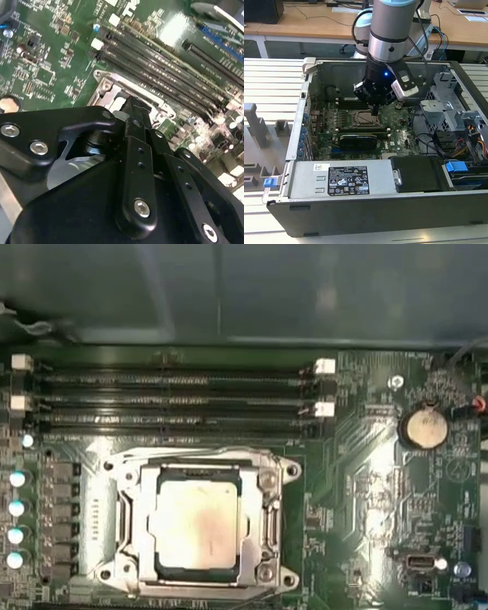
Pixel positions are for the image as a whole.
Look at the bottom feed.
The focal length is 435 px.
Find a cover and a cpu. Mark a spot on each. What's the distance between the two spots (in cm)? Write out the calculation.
Cover: pixel (274, 526), depth: about 21.4 cm
Cpu: pixel (194, 524), depth: about 21.4 cm
Difference in the image plane: about 3.9 cm
Depth difference = 21.4 - 21.4 = 0.0 cm
Total distance = sqrt(difference in the image plane^2 + depth difference^2) = sqrt(3.9^2 + 0.0^2) = 3.9 cm
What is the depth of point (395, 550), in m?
0.218
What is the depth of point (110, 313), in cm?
19.0
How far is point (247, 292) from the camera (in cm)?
16.2
